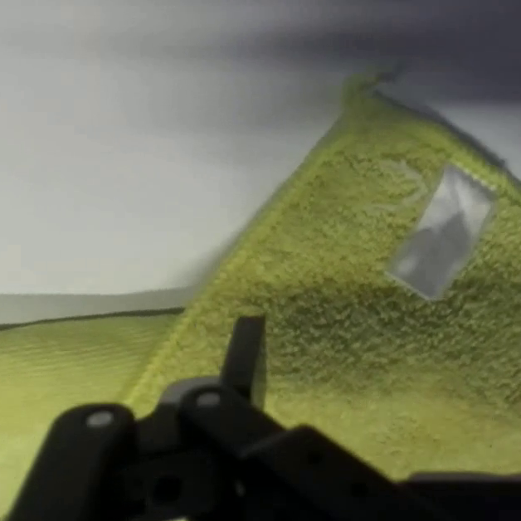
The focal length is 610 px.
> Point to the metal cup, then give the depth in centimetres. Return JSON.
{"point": null, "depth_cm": null}
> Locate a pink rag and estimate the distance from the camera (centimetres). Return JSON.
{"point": null, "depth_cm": null}
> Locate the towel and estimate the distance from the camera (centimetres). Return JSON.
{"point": [354, 210], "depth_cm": 18}
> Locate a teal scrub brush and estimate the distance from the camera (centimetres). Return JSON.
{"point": null, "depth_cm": null}
